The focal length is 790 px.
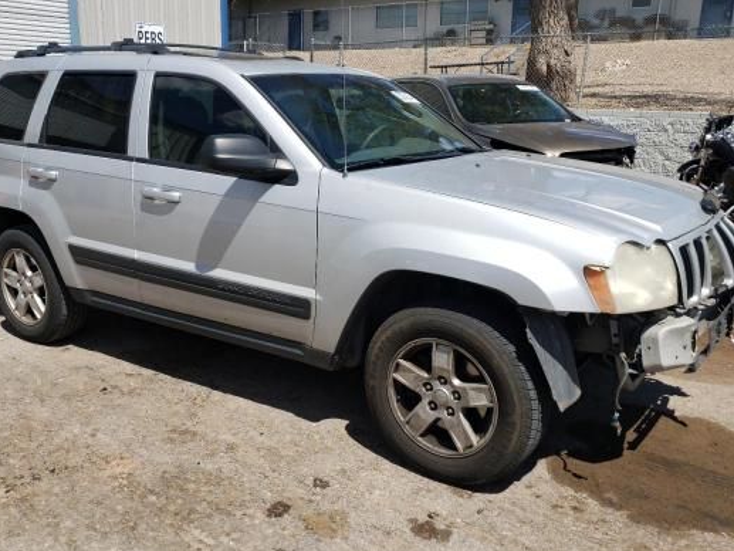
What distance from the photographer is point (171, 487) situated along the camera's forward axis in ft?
11.2

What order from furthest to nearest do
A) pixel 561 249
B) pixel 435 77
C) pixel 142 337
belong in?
pixel 435 77 > pixel 142 337 > pixel 561 249

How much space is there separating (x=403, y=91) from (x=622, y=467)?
2548 millimetres

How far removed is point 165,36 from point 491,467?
12.1 meters

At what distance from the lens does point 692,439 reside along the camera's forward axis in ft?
13.1

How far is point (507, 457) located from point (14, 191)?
3.40m

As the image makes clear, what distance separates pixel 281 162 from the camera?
3.65 metres

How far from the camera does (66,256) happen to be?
4.64 meters

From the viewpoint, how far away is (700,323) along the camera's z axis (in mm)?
3345

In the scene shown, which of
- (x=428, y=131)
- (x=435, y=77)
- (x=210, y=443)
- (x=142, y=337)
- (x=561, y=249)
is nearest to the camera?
(x=561, y=249)

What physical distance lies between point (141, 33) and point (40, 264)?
8288 millimetres

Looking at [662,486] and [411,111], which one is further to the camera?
[411,111]

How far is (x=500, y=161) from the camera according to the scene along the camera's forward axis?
4.28 meters

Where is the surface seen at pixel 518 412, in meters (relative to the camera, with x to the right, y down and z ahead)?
(0.62, 0.56, 3.21)

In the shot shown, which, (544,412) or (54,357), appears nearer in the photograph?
(544,412)

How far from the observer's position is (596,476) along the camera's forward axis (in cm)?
360

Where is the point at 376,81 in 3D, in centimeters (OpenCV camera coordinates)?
(6, -116, 477)

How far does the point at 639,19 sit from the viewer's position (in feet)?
97.1

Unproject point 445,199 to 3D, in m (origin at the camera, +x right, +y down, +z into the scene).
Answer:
(0.33, -0.32, 3.34)

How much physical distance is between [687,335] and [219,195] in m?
2.22

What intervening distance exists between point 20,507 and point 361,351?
162 centimetres

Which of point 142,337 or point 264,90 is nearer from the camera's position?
point 264,90

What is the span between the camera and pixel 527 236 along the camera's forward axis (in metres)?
3.12
